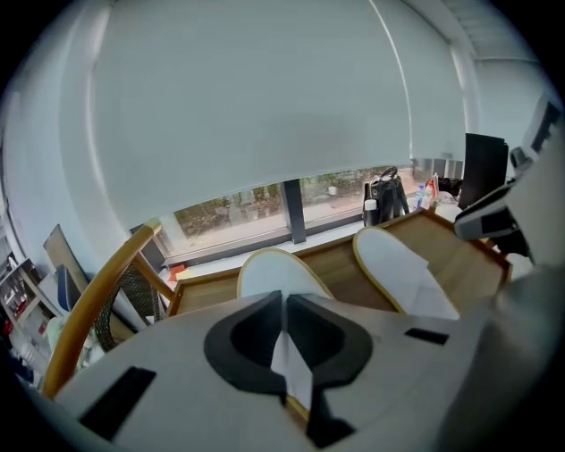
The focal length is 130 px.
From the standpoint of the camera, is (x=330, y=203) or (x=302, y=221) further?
(x=330, y=203)

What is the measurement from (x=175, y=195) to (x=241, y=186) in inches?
11.56

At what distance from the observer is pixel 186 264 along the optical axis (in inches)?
29.10

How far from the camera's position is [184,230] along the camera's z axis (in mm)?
859

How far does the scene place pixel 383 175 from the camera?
0.61 metres

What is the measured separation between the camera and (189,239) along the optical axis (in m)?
0.89

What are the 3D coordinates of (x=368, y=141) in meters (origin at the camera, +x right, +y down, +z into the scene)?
(0.432, -0.423, 0.543)

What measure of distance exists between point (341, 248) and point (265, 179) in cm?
41.2

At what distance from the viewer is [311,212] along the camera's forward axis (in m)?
0.94

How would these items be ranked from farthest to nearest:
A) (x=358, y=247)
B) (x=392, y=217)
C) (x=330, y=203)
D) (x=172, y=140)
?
(x=330, y=203)
(x=392, y=217)
(x=172, y=140)
(x=358, y=247)

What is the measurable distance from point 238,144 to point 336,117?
43.6 centimetres

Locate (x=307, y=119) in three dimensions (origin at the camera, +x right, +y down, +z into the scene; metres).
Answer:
(0.104, -0.436, 0.460)

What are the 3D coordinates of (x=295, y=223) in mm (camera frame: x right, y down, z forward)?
(69, -12, 717)

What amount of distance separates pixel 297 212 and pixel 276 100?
50.9 cm

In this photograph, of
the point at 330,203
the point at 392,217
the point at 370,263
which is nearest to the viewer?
the point at 370,263

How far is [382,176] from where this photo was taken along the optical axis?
2.023 feet

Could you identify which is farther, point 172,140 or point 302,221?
point 302,221

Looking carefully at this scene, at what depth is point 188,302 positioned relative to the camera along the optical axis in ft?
0.66

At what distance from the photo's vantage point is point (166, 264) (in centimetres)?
70.5

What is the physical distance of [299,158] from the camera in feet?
1.73

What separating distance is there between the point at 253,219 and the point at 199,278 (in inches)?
26.76

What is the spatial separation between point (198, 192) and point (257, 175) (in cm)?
25.6

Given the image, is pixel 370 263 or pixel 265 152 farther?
pixel 265 152
